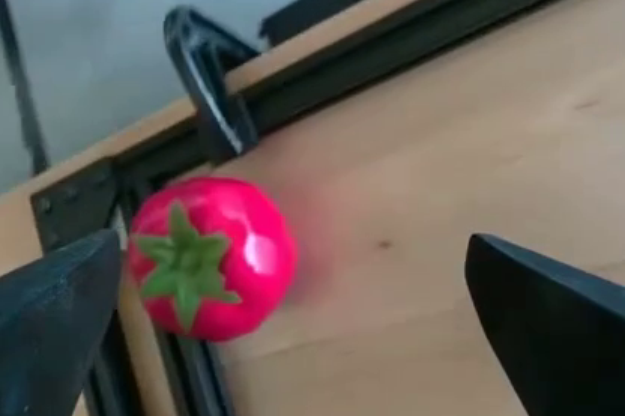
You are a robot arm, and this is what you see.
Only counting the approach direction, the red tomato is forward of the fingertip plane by 6 centimetres.
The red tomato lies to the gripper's left.
